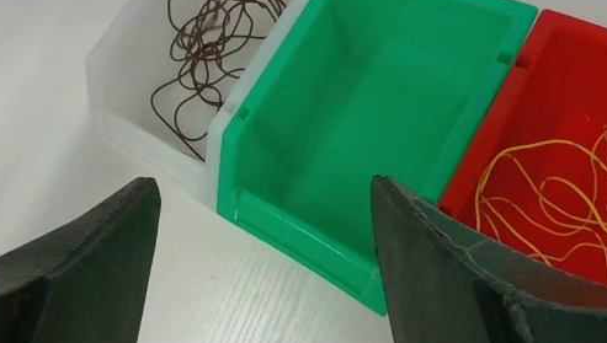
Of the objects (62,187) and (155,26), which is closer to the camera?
(155,26)

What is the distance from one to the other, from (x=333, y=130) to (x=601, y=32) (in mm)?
168

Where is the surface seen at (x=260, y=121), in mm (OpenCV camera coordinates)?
(-26, -30, 310)

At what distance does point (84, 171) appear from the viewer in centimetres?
40.7

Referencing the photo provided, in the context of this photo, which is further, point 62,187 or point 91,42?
point 91,42

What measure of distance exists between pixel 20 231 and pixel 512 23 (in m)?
0.37

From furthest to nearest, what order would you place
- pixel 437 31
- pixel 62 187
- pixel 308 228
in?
1. pixel 62 187
2. pixel 437 31
3. pixel 308 228

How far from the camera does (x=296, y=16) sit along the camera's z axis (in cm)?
31.5

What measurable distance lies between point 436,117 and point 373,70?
56mm

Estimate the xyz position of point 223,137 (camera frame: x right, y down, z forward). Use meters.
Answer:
(-0.046, -0.020, 0.302)

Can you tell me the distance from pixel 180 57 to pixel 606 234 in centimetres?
30.9

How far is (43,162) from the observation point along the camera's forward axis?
0.42 meters

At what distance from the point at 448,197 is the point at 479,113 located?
0.152 feet

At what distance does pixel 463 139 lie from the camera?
270 millimetres

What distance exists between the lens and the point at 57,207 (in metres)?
0.40

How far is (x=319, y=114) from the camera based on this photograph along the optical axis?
14.58 inches

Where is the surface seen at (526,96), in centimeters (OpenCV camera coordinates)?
(11.6, -4.0, 28.4)

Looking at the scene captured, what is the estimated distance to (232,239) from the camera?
0.36 meters

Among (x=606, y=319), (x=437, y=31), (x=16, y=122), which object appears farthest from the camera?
(x=16, y=122)

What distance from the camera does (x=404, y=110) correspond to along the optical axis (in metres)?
0.36

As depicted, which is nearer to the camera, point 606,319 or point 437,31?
point 606,319

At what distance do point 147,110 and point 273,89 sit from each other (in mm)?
144

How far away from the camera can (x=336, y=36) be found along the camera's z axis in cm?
34.4
